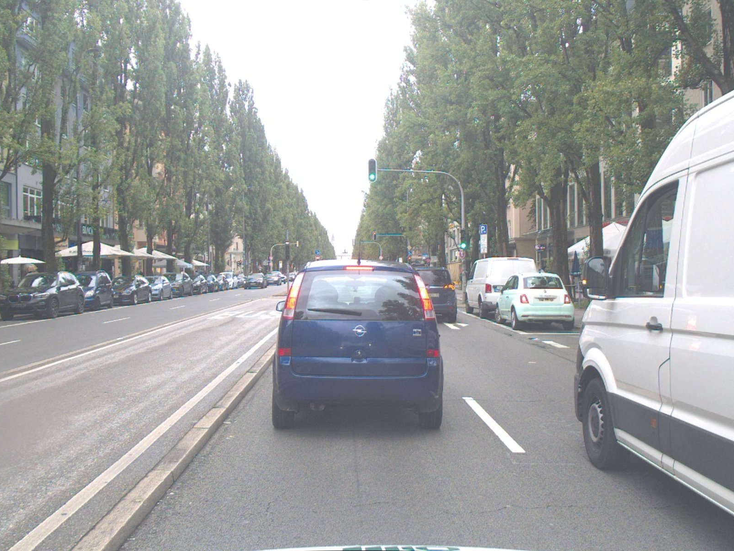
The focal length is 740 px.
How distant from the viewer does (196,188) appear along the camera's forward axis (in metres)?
75.4

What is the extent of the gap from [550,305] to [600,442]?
13882 mm

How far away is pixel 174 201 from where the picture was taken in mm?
62003

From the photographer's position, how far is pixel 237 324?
19.6 meters

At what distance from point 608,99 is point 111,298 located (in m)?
24.8

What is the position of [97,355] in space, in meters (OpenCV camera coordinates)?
(-4.67, 1.32, 12.81)

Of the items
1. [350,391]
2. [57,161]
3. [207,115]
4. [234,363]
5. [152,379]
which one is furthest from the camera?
[207,115]

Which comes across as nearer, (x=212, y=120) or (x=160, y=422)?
(x=160, y=422)

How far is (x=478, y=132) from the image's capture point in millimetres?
47331

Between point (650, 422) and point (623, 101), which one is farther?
point (623, 101)

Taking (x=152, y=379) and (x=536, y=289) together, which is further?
(x=536, y=289)

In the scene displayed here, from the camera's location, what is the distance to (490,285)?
2412cm

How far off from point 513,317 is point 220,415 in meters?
14.5

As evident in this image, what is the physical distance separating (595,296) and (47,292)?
25.1 metres

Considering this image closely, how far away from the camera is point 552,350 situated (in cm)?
1446

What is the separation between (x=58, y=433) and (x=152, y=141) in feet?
193

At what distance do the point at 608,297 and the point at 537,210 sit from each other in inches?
2412

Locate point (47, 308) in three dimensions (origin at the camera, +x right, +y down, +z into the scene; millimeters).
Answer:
(-11569, 1126, 26705)

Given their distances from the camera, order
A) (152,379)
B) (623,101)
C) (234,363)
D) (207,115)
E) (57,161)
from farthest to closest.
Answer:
1. (207,115)
2. (57,161)
3. (623,101)
4. (234,363)
5. (152,379)

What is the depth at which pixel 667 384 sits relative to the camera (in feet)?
15.5

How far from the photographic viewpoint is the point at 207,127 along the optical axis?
261 ft

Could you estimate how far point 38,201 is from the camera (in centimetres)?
4317

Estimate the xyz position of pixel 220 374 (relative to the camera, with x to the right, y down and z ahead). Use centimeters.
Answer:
(-201, 130, 1018)
